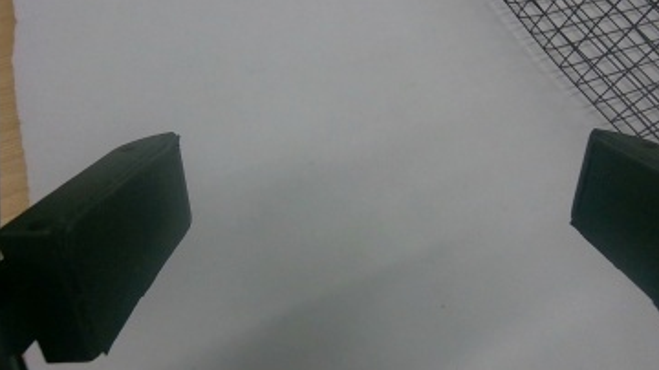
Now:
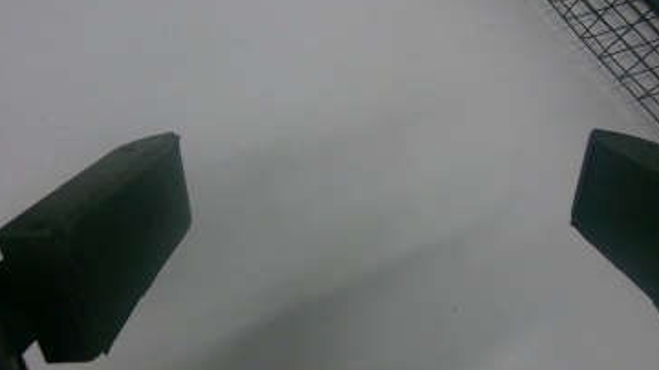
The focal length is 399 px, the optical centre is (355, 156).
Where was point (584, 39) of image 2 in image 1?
[563, 68]
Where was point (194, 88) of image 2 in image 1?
[218, 114]
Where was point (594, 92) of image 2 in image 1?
[571, 115]
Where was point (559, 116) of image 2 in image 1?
[539, 137]
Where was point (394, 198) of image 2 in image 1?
[393, 210]
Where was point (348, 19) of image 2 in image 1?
[352, 52]
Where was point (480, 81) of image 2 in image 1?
[469, 106]
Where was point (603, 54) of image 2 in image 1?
[579, 81]
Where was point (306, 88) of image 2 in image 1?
[315, 114]
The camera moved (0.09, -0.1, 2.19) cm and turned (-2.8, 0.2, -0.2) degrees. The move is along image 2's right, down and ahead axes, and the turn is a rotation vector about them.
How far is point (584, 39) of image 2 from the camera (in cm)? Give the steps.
In image 1: (563, 68)
Lens distortion: small
Without the rotation = (563, 68) rotated by (2.8, -0.2, 0.2) degrees = (564, 48)
Shift in x = 564 - 584 = -20 px
Pixels from centre = 564 - 355 = 209 px
Depth = (focal length · move right - pixels from centre · move ahead) / shift = (399 · 0.09 - 209 · 2.19) / (-20) = (35.91 - 457.71) / (-20) = -421.8 / (-20) = 21.1 cm
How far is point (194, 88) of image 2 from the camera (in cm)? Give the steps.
In image 1: (218, 114)
Lens distortion: small
Without the rotation = (218, 114) rotated by (2.8, -0.2, 0.2) degrees = (216, 94)
Shift in x = 216 - 194 = 22 px
Pixels from centre = 216 - 355 = -139 px
Depth = (focal length · move right - pixels from centre · move ahead) / shift = (399 · 0.09 - (-139) · 2.19) / 22 = (35.91 - (-304.41)) / 22 = 340.32 / 22 = 15.5 cm
